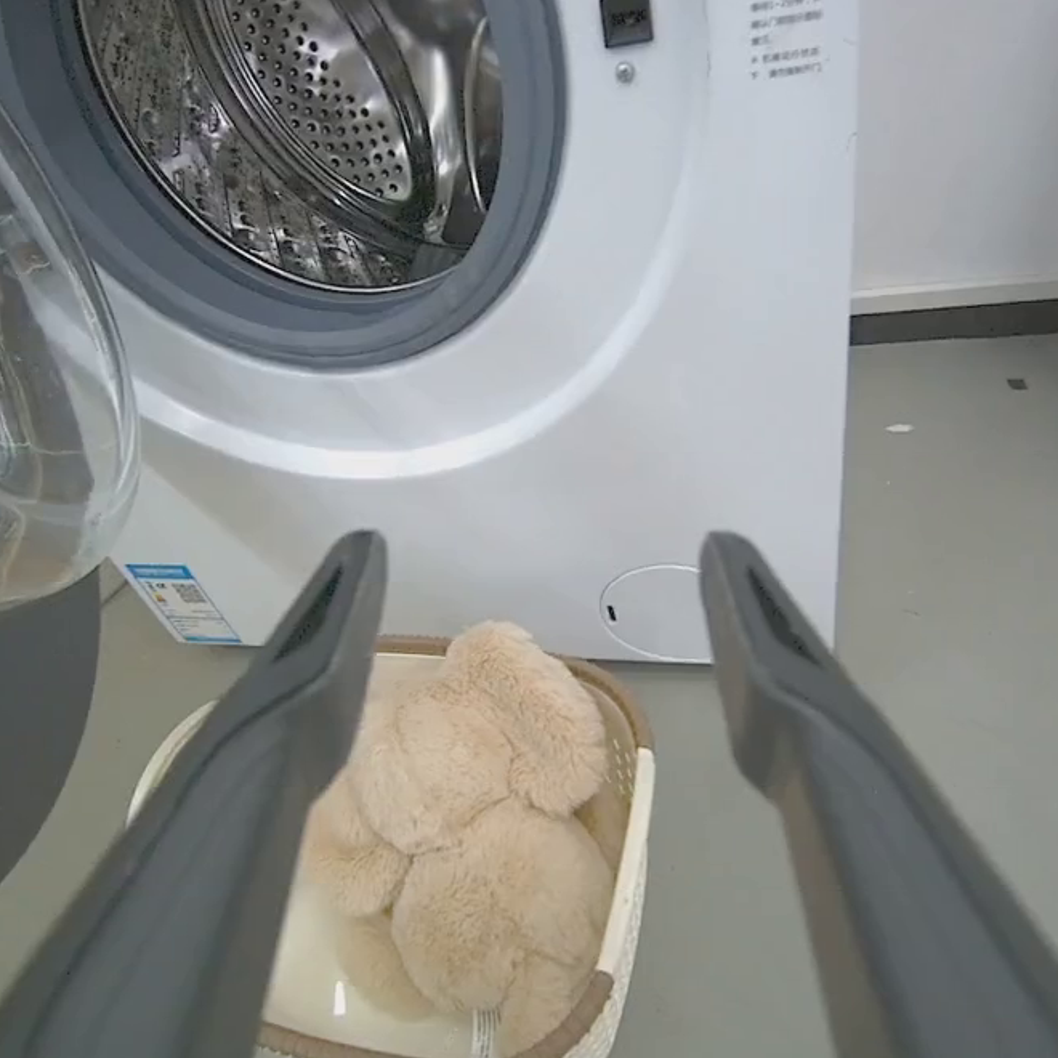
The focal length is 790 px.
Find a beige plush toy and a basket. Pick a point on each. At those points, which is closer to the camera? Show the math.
Beige plush toy: pixel (456, 860), depth ≈ 45.5 cm
Basket: pixel (584, 1044), depth ≈ 36.0 cm
Compare the depths: 36.0 < 45.5
Answer: basket
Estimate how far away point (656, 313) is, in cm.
42.9
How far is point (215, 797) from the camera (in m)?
0.07
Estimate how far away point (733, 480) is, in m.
0.49
